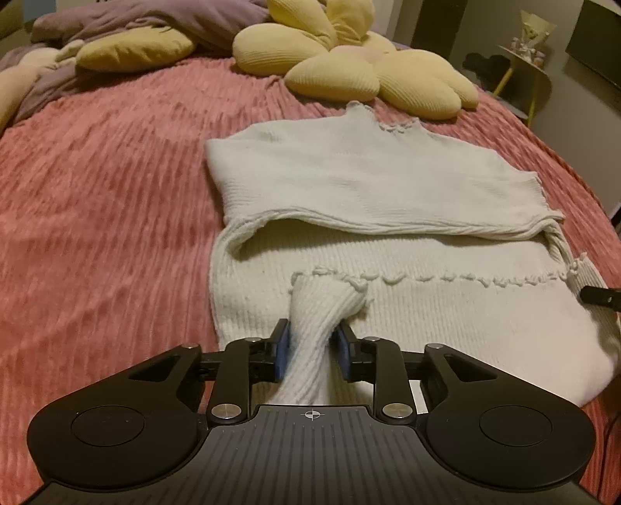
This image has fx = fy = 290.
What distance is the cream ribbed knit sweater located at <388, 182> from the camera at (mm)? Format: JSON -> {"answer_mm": 280}
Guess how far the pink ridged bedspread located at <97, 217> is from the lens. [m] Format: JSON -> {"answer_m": 0.223}
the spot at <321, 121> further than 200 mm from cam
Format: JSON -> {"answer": true}
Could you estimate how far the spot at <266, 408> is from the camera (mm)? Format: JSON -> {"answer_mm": 63}
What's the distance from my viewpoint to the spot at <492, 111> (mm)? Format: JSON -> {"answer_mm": 542}
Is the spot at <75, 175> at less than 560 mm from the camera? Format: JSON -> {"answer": true}
